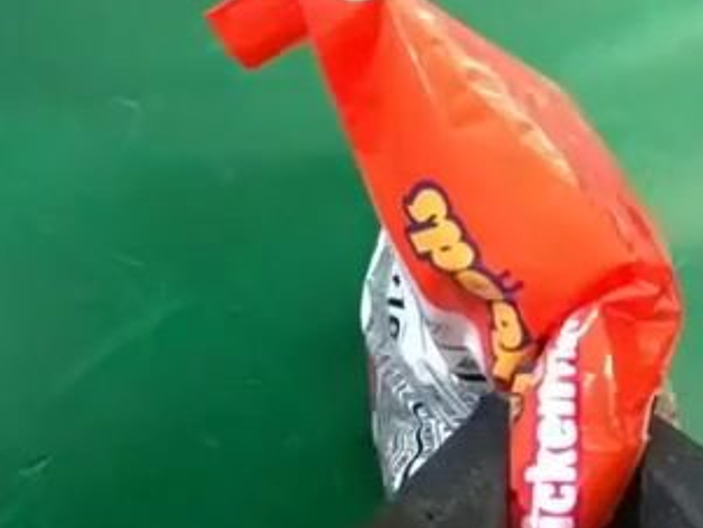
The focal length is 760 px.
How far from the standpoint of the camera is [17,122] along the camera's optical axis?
0.119 m

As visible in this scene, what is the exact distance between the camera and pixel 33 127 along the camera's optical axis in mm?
120

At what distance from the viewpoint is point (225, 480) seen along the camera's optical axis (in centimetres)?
12.4

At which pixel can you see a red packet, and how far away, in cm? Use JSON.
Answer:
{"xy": [498, 220], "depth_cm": 8.8}

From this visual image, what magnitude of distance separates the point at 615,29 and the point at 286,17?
0.161 metres

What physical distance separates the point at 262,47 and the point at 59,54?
4.0 centimetres

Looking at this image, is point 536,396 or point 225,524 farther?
point 225,524

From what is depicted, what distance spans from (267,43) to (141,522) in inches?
2.76

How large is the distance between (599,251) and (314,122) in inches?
3.09

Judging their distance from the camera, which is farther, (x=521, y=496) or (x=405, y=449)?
(x=405, y=449)

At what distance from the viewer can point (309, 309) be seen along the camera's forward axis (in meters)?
0.140

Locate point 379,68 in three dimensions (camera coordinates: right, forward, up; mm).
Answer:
(4, 94, 24)

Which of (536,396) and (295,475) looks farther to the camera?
(295,475)

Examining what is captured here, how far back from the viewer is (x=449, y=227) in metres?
0.090

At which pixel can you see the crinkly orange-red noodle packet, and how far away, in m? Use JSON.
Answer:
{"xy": [498, 269], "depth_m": 0.087}

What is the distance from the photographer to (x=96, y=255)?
0.121 m

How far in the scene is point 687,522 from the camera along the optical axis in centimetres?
6.4

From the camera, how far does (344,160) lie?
152 mm

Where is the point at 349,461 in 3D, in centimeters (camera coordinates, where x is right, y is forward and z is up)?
(0.0, 13.8, -3.6)
